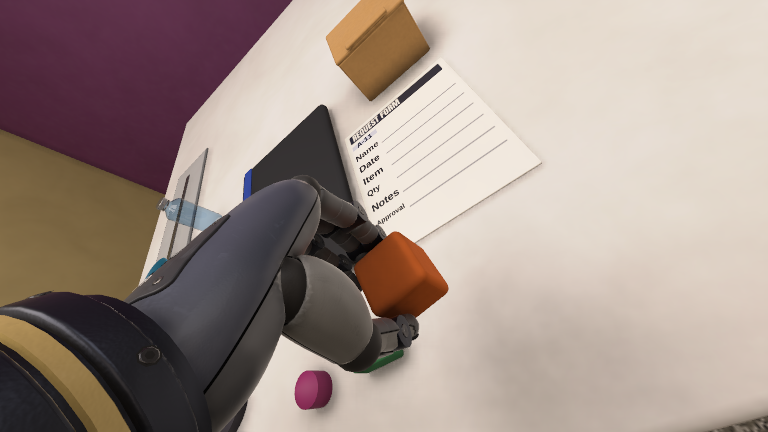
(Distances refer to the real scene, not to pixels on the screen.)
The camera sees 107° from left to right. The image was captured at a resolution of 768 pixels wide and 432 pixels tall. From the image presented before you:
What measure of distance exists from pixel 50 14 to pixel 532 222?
262.8cm

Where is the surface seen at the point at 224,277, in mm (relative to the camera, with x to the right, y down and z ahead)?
(-43, 17, 77)

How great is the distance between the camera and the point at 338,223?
0.547 ft

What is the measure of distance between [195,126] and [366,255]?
1.52 metres

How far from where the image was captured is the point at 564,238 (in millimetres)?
266

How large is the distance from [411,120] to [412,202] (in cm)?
15.0

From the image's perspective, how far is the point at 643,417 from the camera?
195 mm

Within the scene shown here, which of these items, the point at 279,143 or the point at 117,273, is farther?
the point at 117,273

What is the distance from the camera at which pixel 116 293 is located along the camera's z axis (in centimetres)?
192.9

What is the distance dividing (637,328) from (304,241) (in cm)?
25.4

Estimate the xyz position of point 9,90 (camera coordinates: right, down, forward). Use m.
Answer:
(-2.327, -0.780, 1.783)

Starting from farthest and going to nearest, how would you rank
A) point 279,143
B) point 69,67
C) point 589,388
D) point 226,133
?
1. point 69,67
2. point 226,133
3. point 279,143
4. point 589,388

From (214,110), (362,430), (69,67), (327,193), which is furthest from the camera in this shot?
(69,67)

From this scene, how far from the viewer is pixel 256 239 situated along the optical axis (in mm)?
92

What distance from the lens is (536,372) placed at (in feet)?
0.78

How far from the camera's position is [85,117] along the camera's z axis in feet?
6.56

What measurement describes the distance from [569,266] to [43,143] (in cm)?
321.0

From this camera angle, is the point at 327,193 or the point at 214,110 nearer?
the point at 327,193

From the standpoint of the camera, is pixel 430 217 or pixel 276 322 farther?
pixel 430 217

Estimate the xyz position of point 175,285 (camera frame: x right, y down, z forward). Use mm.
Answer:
(-54, 18, 75)

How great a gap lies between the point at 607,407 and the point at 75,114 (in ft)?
9.85

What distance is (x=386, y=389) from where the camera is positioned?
0.31 metres

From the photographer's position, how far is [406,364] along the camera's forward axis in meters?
0.30
